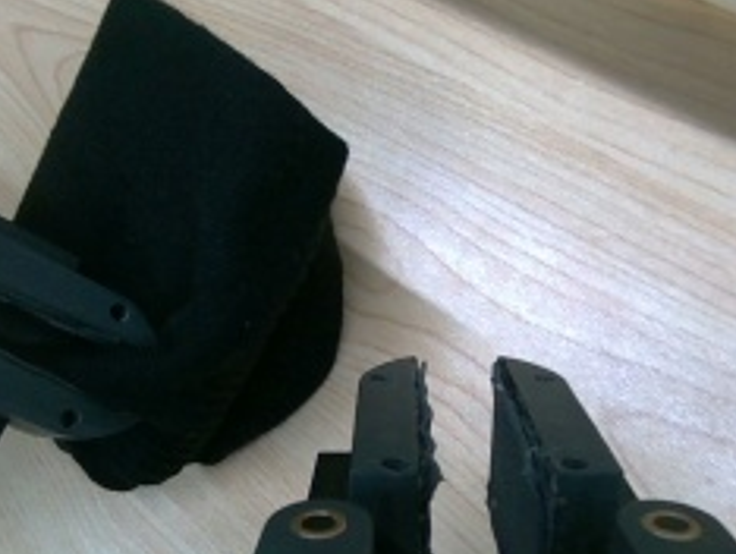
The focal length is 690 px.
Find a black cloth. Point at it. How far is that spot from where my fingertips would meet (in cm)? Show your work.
Where the fingertips would meet: pixel (452, 410), depth ≈ 11.2 cm
Black cloth: pixel (184, 184), depth ≈ 12.6 cm
Ahead = object depth - fingertip depth = 12.6 - 11.2 = 1.4 cm
Right of the fingertips ≈ -4.8 cm
Down from the fingertips ≈ -4.1 cm
Total distance = √(ahead² + right² + down²) = √(1.4² + (-4.8)² + (-4.1)²) = 6.5 cm
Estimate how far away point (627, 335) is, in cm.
13.1
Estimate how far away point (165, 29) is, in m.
0.124
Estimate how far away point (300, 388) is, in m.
0.150
